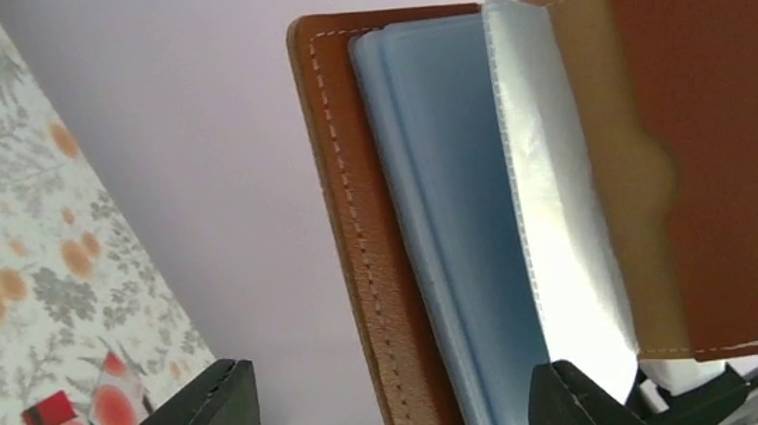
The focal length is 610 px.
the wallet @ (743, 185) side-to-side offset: Right 8.3 cm.
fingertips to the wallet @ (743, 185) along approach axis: 5.9 cm.
